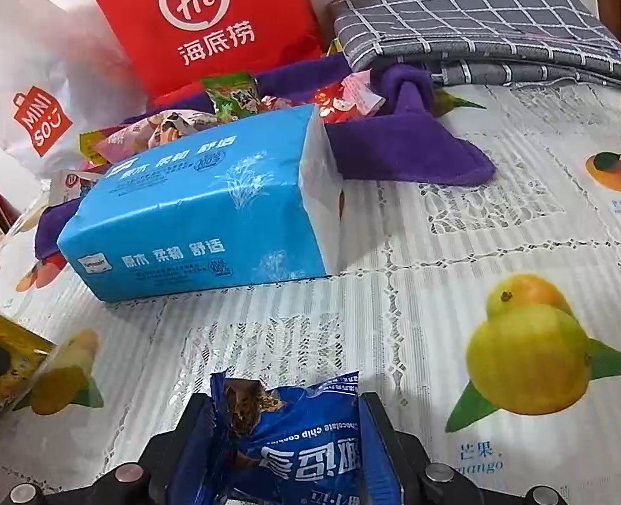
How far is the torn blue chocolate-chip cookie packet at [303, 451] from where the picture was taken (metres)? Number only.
0.093
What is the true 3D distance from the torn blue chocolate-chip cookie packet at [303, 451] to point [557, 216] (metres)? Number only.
0.170
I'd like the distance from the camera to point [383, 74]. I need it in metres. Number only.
0.287
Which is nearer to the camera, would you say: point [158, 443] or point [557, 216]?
point [158, 443]
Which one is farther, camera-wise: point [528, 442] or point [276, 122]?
point [276, 122]
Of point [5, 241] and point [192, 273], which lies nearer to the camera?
point [192, 273]
